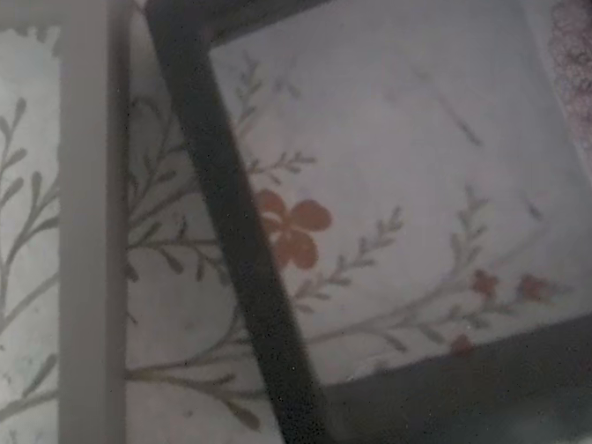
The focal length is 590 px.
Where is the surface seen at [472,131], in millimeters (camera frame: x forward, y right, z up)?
(110, 26, 14)

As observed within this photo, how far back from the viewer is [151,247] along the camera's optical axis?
10.4 cm

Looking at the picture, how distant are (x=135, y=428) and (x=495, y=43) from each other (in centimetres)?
8.5

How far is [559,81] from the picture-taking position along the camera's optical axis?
0.363ft

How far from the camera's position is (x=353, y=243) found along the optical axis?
0.358 feet

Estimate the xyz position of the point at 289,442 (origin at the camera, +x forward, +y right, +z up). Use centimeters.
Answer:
(9.0, -0.2, -2.9)

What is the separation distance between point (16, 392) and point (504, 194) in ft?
0.294

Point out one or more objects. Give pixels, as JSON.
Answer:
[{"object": "black box", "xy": [582, 420]}]

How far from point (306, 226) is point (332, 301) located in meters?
0.013

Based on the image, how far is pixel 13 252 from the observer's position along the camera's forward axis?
0.333ft

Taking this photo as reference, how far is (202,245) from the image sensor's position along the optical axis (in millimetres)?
105

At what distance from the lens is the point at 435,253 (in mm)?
110

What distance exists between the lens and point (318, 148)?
10.7cm

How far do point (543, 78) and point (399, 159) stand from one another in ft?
0.079

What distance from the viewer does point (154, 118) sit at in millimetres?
102
